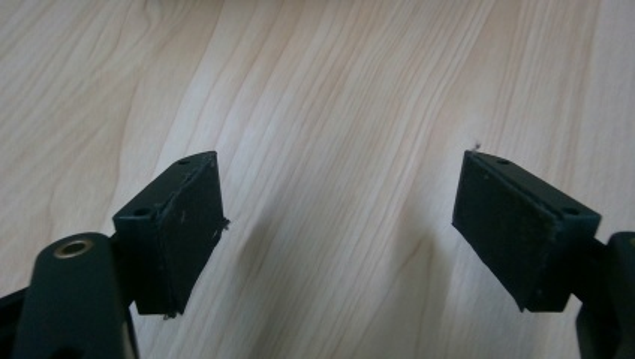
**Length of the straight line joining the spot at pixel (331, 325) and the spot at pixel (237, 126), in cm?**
A string stretched from the spot at pixel (331, 325) to the spot at pixel (237, 126) would measure 9.8 cm.

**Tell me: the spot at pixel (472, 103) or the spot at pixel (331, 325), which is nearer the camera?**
Between the spot at pixel (472, 103) and the spot at pixel (331, 325), the one that comes first in depth is the spot at pixel (331, 325).

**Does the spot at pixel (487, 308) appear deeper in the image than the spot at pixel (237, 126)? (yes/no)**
No

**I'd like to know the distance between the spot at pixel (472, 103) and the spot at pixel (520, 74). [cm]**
Taking depth into account, the spot at pixel (472, 103) and the spot at pixel (520, 74) are 3.2 cm apart.

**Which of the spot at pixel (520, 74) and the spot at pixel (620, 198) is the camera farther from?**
Comparing how far the spot at pixel (520, 74) and the spot at pixel (620, 198) are from the camera, the farther is the spot at pixel (520, 74).

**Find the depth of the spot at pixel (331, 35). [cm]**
The estimated depth of the spot at pixel (331, 35) from the camera is 17.4 cm.

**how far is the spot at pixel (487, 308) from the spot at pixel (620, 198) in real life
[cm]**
The distance of the spot at pixel (620, 198) from the spot at pixel (487, 308) is about 7.8 cm.

